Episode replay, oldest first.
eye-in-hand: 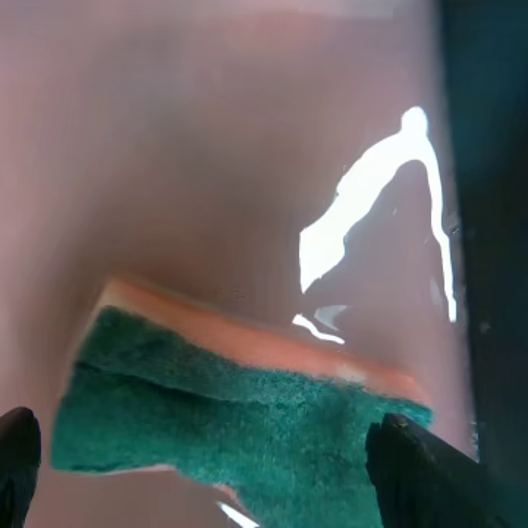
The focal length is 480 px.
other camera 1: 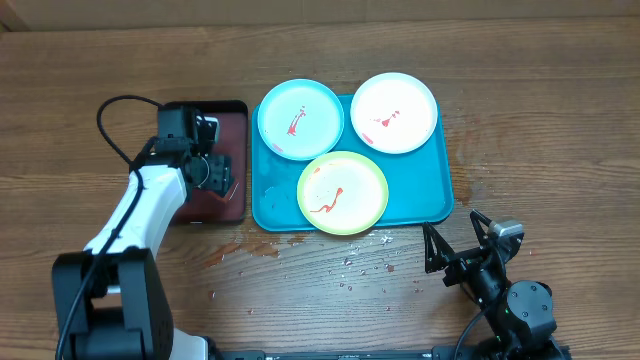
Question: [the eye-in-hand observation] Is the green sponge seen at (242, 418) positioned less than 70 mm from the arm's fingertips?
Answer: Yes.

